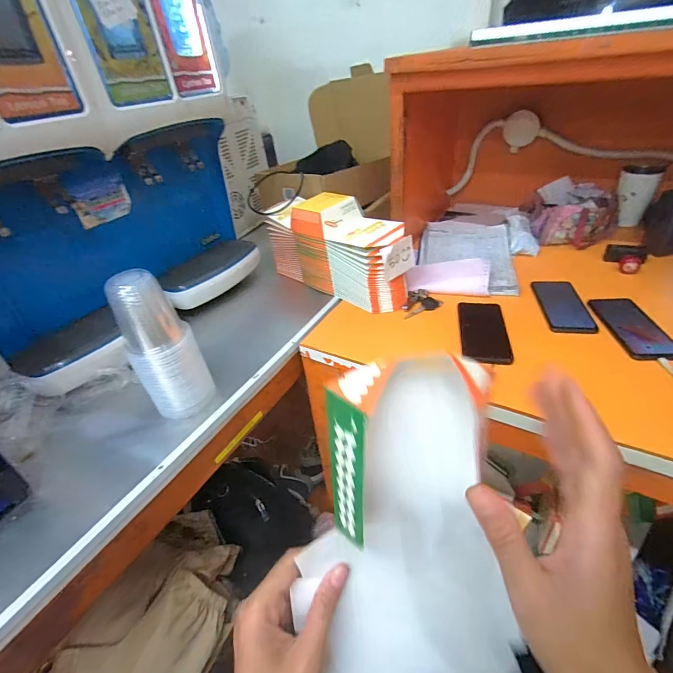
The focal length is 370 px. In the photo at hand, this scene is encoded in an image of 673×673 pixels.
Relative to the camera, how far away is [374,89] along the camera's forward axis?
981 mm

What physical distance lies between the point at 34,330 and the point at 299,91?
3.323 ft

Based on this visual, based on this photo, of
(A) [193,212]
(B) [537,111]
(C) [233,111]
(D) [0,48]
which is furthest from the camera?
(C) [233,111]

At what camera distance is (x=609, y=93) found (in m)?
0.801

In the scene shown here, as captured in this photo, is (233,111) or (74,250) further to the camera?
(233,111)

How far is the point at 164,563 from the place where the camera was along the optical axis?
27.27 inches

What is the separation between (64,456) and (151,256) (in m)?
0.412

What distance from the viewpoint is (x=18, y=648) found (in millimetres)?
383

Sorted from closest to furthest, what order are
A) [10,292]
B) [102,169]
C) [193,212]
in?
[10,292] < [102,169] < [193,212]

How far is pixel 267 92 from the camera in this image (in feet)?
3.848

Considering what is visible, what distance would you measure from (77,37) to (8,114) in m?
0.144

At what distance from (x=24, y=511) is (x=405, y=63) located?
2.924ft

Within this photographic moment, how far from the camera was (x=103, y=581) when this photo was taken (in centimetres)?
44.7

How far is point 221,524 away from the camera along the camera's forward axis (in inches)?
31.23

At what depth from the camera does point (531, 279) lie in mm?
768

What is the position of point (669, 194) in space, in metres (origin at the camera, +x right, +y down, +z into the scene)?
(0.706, -0.302, 0.791)

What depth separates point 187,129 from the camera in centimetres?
71.5

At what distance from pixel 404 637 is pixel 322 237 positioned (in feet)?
1.978

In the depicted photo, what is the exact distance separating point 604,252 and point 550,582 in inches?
35.16

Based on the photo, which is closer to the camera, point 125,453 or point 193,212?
point 125,453

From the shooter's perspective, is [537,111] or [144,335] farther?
[537,111]

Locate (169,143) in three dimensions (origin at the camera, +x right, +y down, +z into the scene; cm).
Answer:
(-31.5, -36.3, 70.1)

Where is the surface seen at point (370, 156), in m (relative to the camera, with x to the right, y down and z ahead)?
(0.099, -0.522, 1.082)
